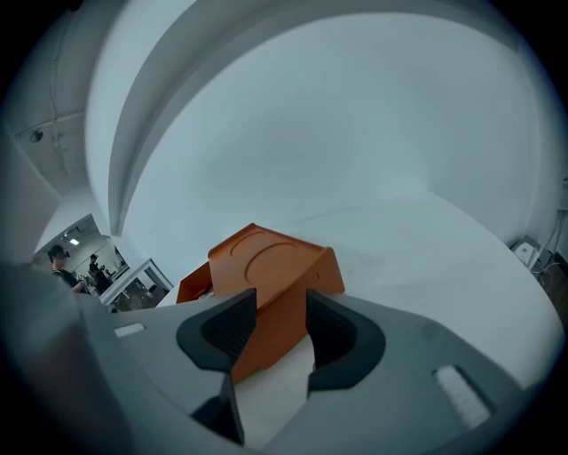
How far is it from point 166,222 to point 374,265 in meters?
1.014

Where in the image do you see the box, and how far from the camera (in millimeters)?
(265,259), 154 millimeters

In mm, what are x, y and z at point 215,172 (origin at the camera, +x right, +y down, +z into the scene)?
(-239, -180, 414)

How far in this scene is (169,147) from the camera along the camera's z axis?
1.317 ft

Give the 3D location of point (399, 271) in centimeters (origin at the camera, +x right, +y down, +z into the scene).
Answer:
(17.4, 7.0, 16.1)

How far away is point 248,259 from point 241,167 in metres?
0.319

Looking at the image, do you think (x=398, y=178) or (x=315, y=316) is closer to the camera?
(x=315, y=316)

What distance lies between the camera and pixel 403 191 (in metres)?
0.287

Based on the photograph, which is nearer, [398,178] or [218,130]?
[398,178]

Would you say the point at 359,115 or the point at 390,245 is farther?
the point at 359,115

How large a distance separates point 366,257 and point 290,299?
0.171 metres

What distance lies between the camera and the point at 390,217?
0.255m

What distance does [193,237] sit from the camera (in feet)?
2.149

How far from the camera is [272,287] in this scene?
0.397ft

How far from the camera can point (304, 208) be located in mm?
399

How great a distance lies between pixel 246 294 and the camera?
85mm

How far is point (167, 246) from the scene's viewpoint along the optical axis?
2.822 ft

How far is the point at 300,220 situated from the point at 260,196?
0.148 meters
